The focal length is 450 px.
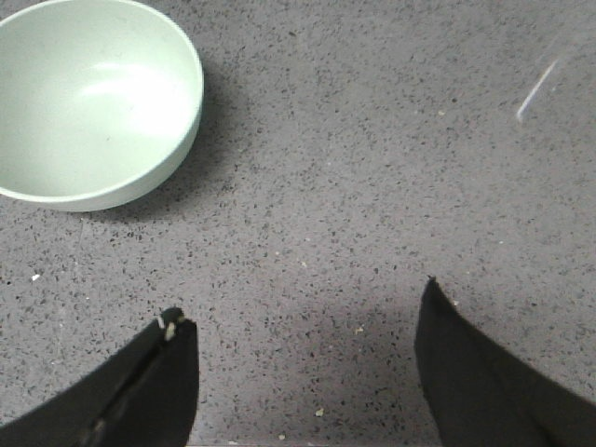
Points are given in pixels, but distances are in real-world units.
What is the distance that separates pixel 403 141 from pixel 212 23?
164 mm

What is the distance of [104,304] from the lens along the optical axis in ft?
0.82

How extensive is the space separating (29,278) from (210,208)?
106 millimetres

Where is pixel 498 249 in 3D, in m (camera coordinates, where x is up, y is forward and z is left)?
(-0.021, 0.267, -0.115)

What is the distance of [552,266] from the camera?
26.3 centimetres

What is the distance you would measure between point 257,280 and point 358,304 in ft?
0.19

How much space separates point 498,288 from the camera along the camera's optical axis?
258 mm

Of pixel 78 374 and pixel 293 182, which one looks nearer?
pixel 78 374

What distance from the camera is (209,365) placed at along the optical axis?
0.782 ft

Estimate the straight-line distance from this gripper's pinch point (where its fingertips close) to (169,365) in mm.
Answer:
36

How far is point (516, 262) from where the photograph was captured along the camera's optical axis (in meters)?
0.26

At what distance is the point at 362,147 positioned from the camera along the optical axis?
0.29 meters

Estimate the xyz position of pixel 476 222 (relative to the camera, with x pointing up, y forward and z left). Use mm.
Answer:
(-5, 274, -105)

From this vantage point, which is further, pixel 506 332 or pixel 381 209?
pixel 381 209

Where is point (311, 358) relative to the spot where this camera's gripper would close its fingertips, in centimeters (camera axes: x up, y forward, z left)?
(-4.5, 12.3, -0.5)

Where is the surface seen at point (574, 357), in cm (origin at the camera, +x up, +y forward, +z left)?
(-7.6, 24.4, -14.4)

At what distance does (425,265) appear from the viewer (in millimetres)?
262

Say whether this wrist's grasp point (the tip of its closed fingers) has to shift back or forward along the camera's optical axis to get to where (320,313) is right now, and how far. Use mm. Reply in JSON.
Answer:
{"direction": "forward", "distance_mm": 132}

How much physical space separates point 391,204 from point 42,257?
0.20m

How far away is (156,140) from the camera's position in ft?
0.96

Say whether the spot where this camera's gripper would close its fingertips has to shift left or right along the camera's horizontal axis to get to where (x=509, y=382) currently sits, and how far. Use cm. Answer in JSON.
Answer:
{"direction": "right", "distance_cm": 3.4}

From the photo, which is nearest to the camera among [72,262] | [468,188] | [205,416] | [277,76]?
[205,416]

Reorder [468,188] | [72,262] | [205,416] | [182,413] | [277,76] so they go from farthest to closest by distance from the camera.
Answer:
[277,76], [468,188], [72,262], [205,416], [182,413]

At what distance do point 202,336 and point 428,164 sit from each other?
17.1cm

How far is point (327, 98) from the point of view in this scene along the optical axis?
1.011ft
